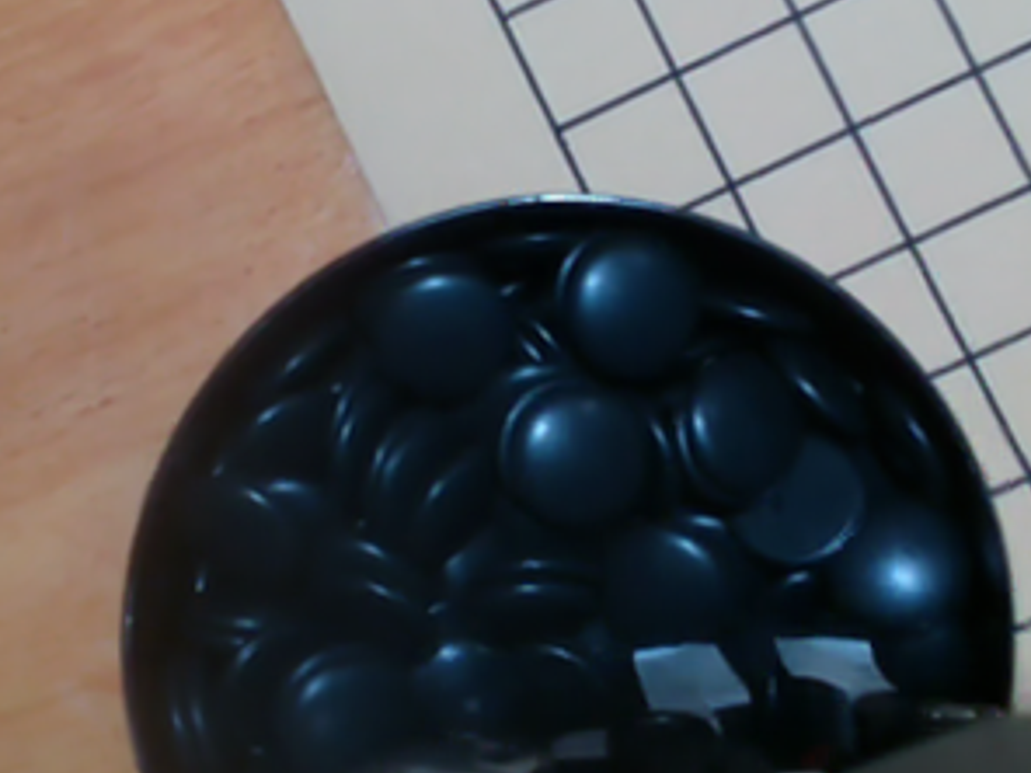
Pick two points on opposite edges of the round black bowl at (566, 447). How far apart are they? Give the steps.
True span ≈ 12.3 cm
Edges: (129, 580), (954, 425)
Span in pixels = √((954 - 129)² + (580 - 425)²) = 839 px
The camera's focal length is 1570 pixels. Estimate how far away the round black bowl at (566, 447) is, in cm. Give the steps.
Depth = focal length · true span / span in pixels = 1570 · 12.3 / 839 = 23.0 cm
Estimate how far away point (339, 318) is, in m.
0.241
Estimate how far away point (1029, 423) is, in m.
0.274
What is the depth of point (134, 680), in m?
0.231
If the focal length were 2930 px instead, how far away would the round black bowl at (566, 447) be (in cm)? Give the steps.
Depth = focal length · true span / span in pixels = 2930 · 12.3 / 839 = 43.0 cm
